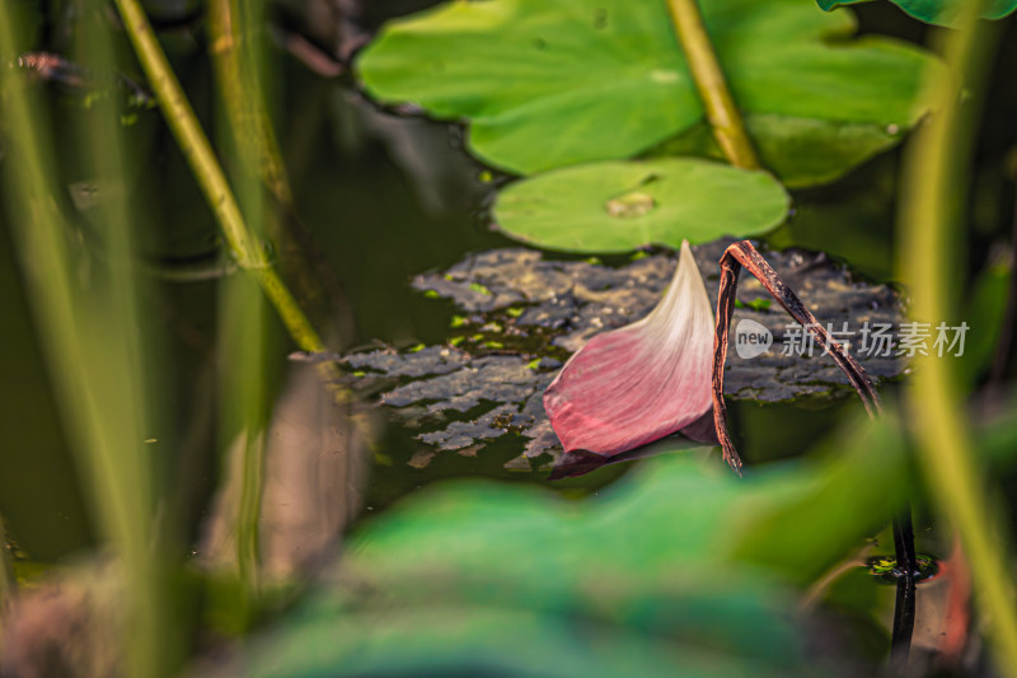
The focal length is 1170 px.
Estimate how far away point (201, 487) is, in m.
0.52
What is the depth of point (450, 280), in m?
0.66
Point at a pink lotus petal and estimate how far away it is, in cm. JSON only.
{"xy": [638, 374], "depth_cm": 51.8}
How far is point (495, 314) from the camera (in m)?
0.63
